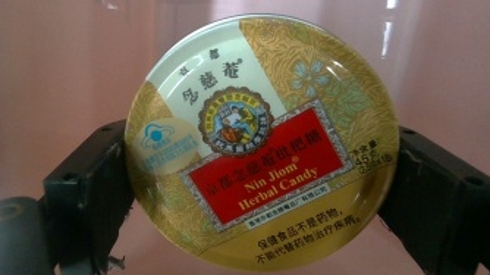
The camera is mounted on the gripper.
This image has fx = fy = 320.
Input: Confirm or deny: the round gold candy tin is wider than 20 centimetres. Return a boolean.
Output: False
